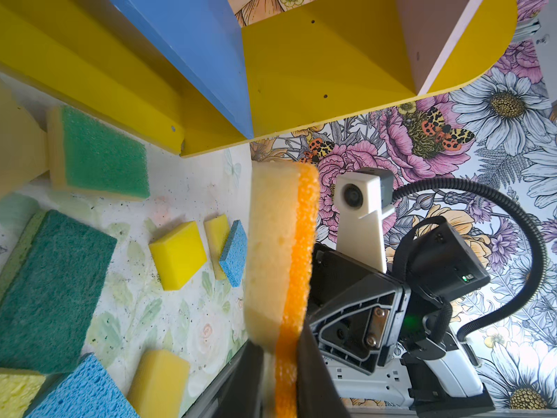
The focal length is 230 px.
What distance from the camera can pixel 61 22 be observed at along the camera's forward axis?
24.1 centimetres

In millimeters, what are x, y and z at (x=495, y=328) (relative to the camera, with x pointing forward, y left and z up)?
(687, -635, -325)

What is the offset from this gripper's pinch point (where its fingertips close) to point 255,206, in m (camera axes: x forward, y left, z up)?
(-0.019, 0.008, 0.049)

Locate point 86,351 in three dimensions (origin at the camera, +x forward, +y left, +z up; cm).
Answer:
(24.1, 19.1, -13.2)

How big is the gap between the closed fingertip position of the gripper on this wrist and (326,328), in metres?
0.069

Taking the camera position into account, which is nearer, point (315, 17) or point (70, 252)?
point (70, 252)

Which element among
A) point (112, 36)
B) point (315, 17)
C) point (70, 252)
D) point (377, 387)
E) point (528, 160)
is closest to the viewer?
point (70, 252)

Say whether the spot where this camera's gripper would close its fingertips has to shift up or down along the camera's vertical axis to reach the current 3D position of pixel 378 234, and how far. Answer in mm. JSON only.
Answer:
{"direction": "up", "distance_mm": 28}

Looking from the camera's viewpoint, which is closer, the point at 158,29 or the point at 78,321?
the point at 158,29

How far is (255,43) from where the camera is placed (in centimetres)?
40.2

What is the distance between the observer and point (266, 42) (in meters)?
0.397

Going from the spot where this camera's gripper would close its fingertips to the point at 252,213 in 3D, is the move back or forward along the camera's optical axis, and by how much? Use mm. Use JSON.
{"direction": "back", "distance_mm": 19}

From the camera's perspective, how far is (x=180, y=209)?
410 millimetres

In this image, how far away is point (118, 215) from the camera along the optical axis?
0.293 metres

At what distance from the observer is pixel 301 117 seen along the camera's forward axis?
0.375m

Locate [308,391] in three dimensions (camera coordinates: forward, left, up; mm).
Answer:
(63, -8, -45)

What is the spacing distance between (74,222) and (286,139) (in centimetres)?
74.7

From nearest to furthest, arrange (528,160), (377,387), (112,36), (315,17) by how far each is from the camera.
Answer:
1. (112,36)
2. (315,17)
3. (377,387)
4. (528,160)

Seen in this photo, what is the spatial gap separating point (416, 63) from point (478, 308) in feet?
2.407

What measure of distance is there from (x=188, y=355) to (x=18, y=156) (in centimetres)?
32.7

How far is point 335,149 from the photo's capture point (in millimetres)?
839

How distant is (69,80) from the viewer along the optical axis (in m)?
0.242

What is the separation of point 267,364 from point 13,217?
0.255 metres

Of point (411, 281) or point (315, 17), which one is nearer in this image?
point (411, 281)

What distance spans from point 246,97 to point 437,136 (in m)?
0.689

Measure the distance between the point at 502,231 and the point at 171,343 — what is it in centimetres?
90.7

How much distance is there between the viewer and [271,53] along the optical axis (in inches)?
15.48
